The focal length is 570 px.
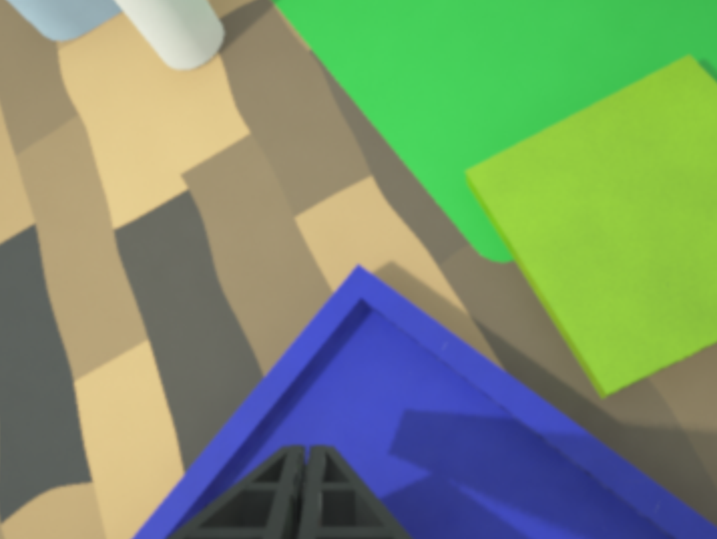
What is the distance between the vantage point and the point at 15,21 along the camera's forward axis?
10.80 inches

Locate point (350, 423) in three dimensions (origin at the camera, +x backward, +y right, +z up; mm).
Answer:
(-169, -2, -45)

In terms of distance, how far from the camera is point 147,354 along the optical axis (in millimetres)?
196

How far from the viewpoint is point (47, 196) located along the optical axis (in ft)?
0.758

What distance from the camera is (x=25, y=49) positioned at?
10.45 inches

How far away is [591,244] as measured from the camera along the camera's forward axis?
0.539 feet

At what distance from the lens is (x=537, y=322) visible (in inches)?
6.67

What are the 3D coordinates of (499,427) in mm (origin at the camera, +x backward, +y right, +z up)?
(-159, 39, -43)

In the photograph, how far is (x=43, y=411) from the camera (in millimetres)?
198

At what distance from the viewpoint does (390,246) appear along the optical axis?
0.618 feet
